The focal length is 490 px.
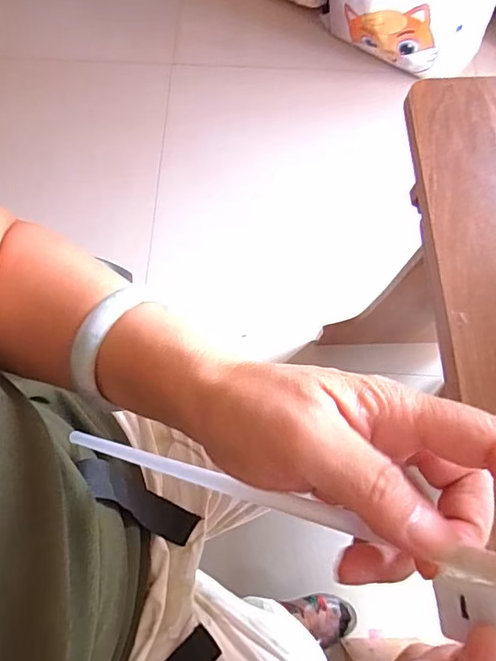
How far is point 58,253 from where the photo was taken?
26.7 centimetres

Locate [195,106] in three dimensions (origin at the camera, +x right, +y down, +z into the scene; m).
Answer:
(-0.136, -0.578, 1.220)

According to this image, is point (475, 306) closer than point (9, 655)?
No

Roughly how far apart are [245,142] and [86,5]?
0.55 metres

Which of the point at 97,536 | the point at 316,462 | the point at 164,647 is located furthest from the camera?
the point at 164,647

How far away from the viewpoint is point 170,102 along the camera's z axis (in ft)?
3.98

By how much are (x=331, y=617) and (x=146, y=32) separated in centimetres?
135.4

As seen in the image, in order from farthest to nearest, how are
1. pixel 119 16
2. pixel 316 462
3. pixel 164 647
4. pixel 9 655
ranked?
1. pixel 119 16
2. pixel 164 647
3. pixel 9 655
4. pixel 316 462

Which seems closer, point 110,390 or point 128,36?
point 110,390

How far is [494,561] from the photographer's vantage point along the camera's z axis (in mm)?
164

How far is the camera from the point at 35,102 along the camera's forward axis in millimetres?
1224

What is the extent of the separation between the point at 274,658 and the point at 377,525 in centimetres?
43.6

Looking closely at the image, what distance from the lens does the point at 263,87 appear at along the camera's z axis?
1.22 metres

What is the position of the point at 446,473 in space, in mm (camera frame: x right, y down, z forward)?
(76, 54, 197)

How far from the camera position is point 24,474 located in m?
0.24

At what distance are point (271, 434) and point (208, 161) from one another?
124.3 cm

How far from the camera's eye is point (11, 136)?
1.26m

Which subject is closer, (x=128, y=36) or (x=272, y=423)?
(x=272, y=423)

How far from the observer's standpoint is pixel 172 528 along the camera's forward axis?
0.48 m

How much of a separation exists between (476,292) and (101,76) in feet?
3.89

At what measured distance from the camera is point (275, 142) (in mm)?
1270

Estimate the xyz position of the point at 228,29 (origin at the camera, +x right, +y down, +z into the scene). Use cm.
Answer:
(-5.1, -77.9, 121.6)

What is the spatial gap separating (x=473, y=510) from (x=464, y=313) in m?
0.18
